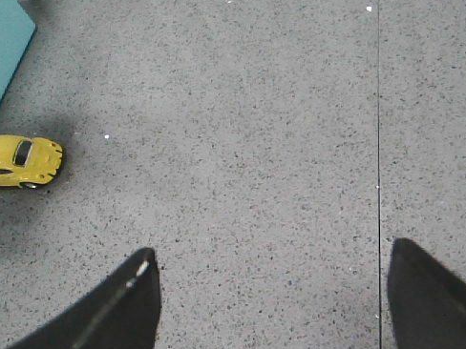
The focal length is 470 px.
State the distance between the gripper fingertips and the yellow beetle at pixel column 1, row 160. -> roughly 39.3 cm
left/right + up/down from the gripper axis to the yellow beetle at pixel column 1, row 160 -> left: 24.6 cm, then down: 8.6 cm
